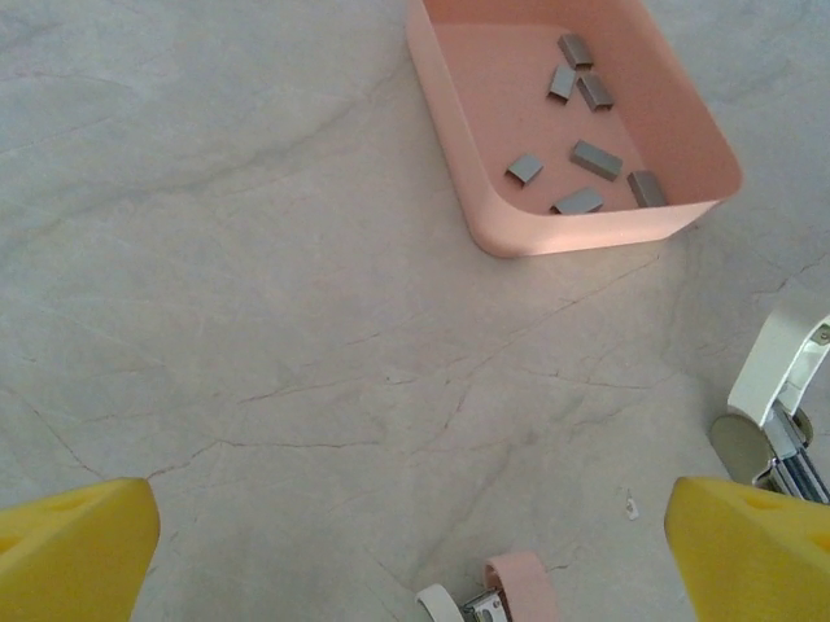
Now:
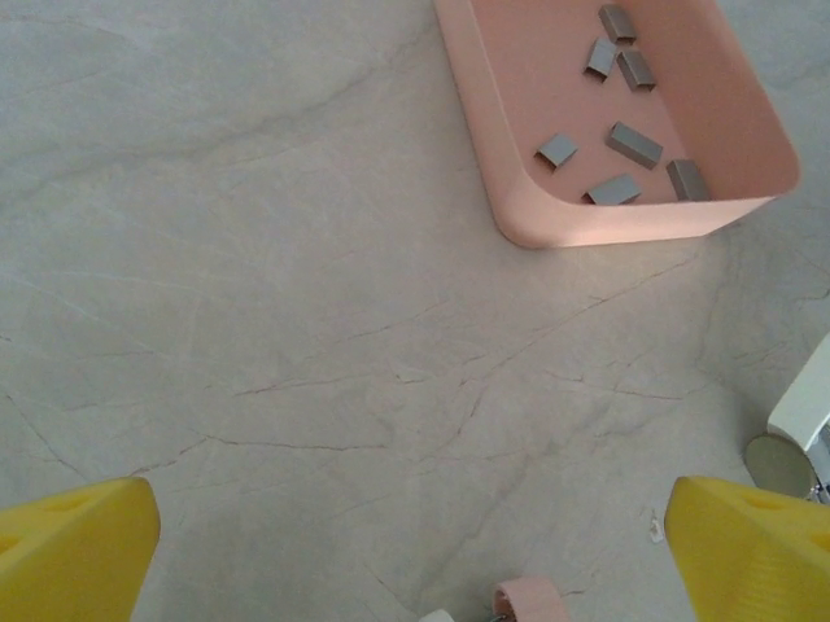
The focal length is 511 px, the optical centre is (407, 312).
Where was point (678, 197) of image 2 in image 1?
[638, 205]
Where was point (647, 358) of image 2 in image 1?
[617, 352]
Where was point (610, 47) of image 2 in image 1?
[569, 73]
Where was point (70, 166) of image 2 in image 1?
[83, 203]
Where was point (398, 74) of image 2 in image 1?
[377, 106]
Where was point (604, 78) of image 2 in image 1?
[566, 101]
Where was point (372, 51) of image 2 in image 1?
[352, 87]
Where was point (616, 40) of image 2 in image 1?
[575, 67]
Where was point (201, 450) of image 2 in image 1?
[212, 452]
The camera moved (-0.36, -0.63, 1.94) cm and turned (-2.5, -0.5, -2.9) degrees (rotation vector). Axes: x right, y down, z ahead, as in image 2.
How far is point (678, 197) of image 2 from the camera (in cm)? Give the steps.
Match in image 1: (638, 205)
Lens distortion: small
Corrected for the turn = (638, 205) rotated by (2.5, 0.5, 2.9) degrees = (651, 193)
Parallax in x = 651 - 678 = -27 px
Pixels from centre = 651 - 407 = 244 px
Depth = (focal length · move right - pixels from centre · move ahead) / parallax = (511 · (-0.36) - 244 · 1.94) / (-27) = (-183.96 - 473.36) / (-27) = -657.32 / (-27) = 24.3 cm
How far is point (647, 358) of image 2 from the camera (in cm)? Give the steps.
Match in image 1: (617, 352)
Lens distortion: small
Corrected for the turn = (617, 352) rotated by (2.5, 0.5, 2.9) degrees = (620, 340)
Parallax in x = 620 - 647 = -27 px
Pixels from centre = 620 - 407 = 213 px
Depth = (focal length · move right - pixels from centre · move ahead) / parallax = (511 · (-0.36) - 213 · 1.94) / (-27) = (-183.96 - 413.22) / (-27) = -597.18 / (-27) = 22.1 cm
